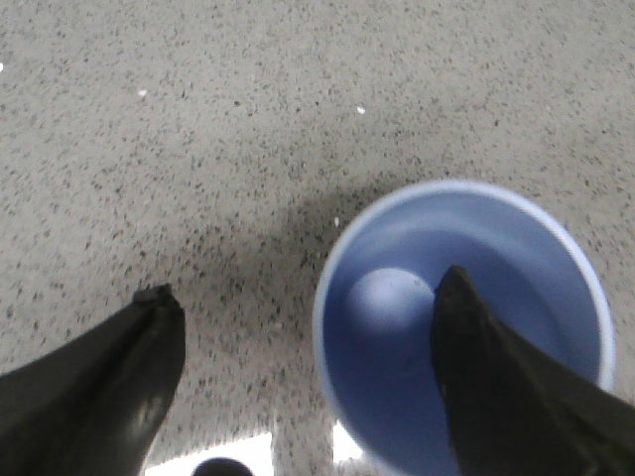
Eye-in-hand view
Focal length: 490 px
Q: depth from camera for the blue tumbler at pixel (x=396, y=326)
[cm] A rough figure will do. Say it as you would aloud.
A: Twenty-three centimetres
Q: Estimate the distance from the camera to the spot at (x=607, y=441). [cm] A rough figure will do. Say it as you would aloud.
A: Six centimetres
Q: Compare the depth of the spot at (x=596, y=174) and the spot at (x=29, y=429); which is closer to the camera?
A: The spot at (x=29, y=429)
